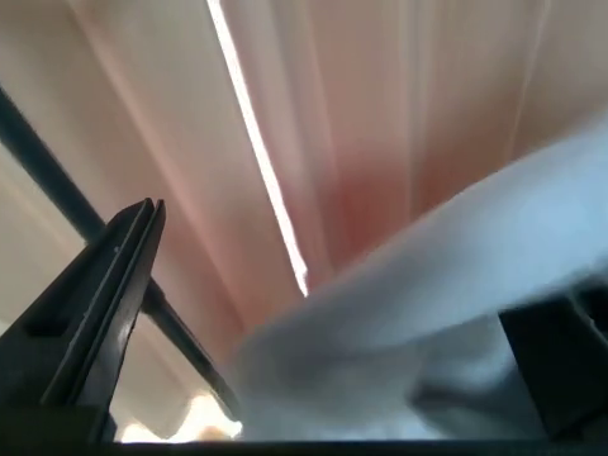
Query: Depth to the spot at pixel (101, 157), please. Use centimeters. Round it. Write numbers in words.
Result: forty-four centimetres
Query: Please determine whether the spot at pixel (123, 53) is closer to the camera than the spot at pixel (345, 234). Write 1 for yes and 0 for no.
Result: 1
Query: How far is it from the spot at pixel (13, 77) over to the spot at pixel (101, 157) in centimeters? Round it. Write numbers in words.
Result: twelve centimetres
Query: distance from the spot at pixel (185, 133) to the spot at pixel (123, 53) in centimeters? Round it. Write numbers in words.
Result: eleven centimetres
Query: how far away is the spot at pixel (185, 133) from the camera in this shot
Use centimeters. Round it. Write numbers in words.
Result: forty-seven centimetres
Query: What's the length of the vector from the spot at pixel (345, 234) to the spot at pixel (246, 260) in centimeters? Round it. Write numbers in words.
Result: seventeen centimetres
